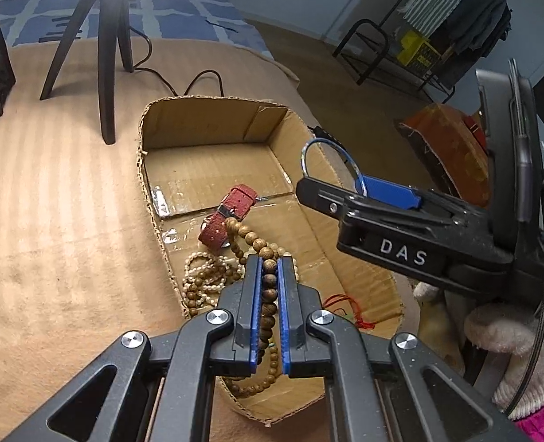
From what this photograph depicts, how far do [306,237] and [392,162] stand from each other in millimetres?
1113

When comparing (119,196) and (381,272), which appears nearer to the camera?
(119,196)

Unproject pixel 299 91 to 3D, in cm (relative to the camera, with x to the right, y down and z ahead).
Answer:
(12.9, -59.0, 114.8)

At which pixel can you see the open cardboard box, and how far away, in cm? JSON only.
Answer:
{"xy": [195, 123], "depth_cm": 25.3}

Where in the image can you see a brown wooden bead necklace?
[248,240]

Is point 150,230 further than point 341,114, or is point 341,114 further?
point 341,114

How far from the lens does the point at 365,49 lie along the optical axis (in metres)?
1.894

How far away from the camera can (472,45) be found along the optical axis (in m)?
1.336

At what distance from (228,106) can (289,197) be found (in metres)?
0.120

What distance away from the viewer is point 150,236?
0.714 ft

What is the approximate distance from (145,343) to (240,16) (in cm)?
76.7

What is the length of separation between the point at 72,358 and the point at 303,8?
79.76 inches

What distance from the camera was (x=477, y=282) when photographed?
0.090 metres

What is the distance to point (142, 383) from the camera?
56 mm

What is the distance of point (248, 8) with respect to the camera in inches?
51.53

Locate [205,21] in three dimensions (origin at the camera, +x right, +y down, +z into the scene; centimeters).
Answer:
(-14.9, -43.7, 47.3)

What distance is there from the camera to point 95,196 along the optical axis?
0.682ft

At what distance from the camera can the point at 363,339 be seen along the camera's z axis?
75mm

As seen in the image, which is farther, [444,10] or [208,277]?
[444,10]
